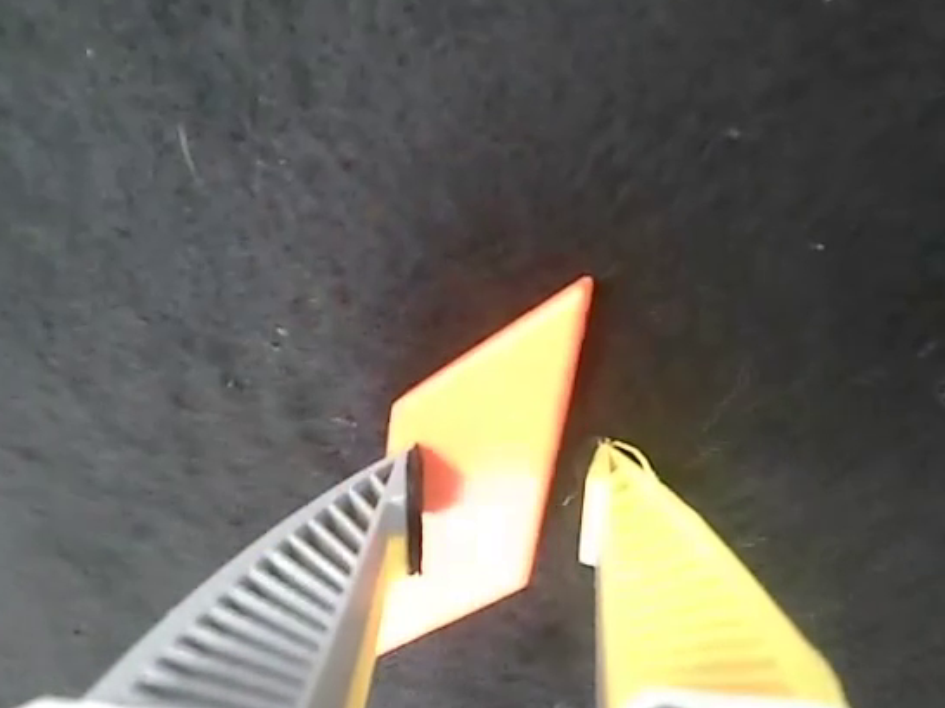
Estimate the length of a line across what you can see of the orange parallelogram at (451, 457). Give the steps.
Real size ≈ 2.8 cm
Endpoints: (389, 444), (553, 480)
Apparent size = √((553 - 389)² + (480 - 444)²) = 168 px
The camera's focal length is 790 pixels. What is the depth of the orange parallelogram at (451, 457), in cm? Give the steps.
Depth = focal length × real size / apparent size = 790 × 2.8 / 168 = 13.2 cm
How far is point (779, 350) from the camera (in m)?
0.117
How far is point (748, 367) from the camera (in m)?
0.118
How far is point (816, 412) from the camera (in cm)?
12.0
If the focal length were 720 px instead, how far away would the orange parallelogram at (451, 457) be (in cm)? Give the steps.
Depth = focal length × real size / apparent size = 720 × 2.8 / 168 = 12.0 cm
